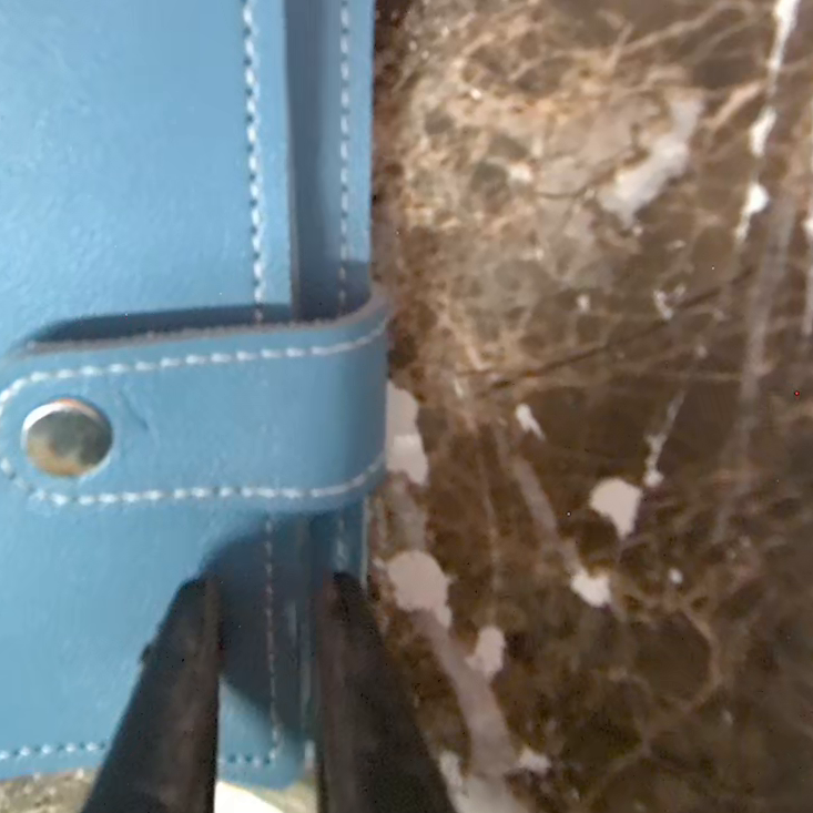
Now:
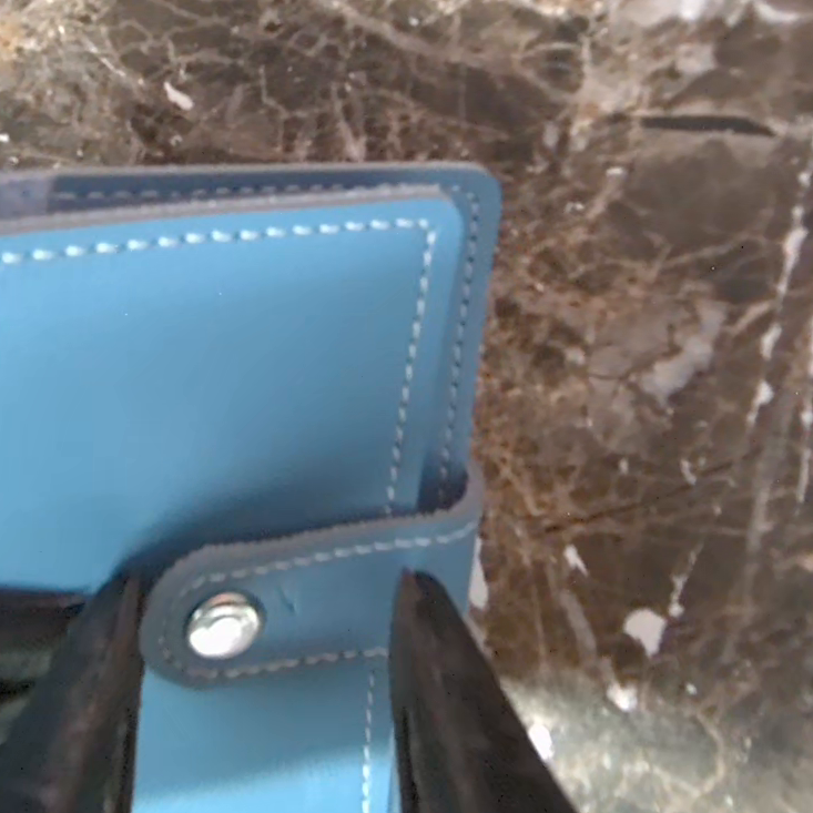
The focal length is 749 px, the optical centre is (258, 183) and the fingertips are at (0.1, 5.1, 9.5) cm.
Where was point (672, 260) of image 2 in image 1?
[634, 43]
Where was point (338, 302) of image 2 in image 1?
[148, 31]
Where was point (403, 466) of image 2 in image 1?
[266, 258]
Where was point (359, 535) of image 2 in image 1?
[219, 341]
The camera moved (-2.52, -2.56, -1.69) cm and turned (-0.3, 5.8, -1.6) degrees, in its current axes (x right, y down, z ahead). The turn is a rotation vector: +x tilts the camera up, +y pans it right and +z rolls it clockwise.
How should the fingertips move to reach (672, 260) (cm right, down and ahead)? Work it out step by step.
Match in image 1: (634, 43)
Lens distortion: small
With the camera's turn undone = (634, 43) rotated by (0.3, -5.8, 1.6) degrees = (547, 54)
Disparity in y = 54 − 260 = -206 px
Pixels from centre = 54 − 183 = -129 px
Depth = (focal length × move down − pixels from centre × move ahead) / disparity = (749 × (-2.56) − (-129) × (-1.69)) / (-206) = (-1917.44 − 218.01) / (-206) = -2135.45 / (-206) = 10.4 cm
Right of the camera = (x − centre x) × depth / focal length = (672 − 258) × 10.4 / 749 = 5.7 cm
Down from the camera = (y − centre y) × depth / focal length = (260 − 183) × 10.4 / 749 = 1.1 cm
Offset = (right, down, depth) − fingertips = (5.7, 1.1, 10.4) − (0.1, 5.1, 9.5) = (5.6, -4.0, 0.9) cm
Is that point where the fingertips would close? no
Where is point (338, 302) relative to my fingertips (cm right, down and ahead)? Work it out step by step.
Match in image 1: (148, 31)
Lens distortion: small
With the camera's turn undone = (148, 31) rotated by (0.3, -5.8, 1.6) degrees = (73, 20)
Disparity in y = 20 − 302 = -282 px
Pixels from centre = 20 − 183 = -163 px
Depth = (focal length × move down − pixels from centre × move ahead) / disparity = (749 × (-2.56) − (-163) × (-1.69)) / (-282) = (-1917.44 − 275.47) / (-282) = -2192.91 / (-282) = 7.8 cm
Right of the camera = (x − centre x) × depth / focal length = (338 − 258) × 7.8 / 749 = 0.8 cm
Down from the camera = (y − centre y) × depth / focal length = (302 − 183) × 7.8 / 749 = 1.2 cm
Offset = (right, down, depth) − fingertips = (0.8, 1.2, 7.8) − (0.1, 5.1, 9.5) = (0.7, -3.9, -1.7) cm
Is that point where the fingertips would close? no
